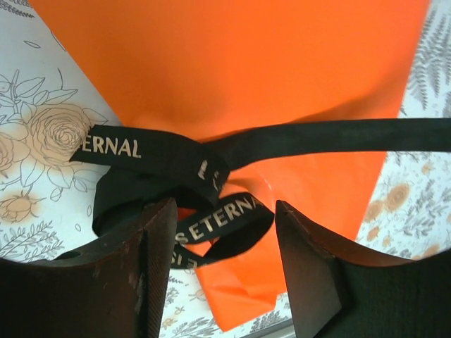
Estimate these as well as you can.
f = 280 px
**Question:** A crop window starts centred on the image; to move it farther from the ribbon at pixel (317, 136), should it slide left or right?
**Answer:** left

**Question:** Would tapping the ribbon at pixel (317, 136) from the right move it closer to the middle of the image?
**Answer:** yes

